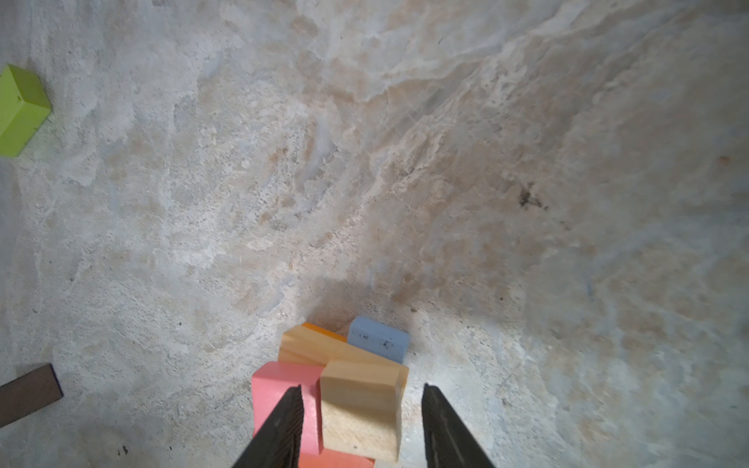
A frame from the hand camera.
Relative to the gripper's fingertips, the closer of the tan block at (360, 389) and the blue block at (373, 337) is the tan block.
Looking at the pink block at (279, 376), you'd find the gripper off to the right in this shot.
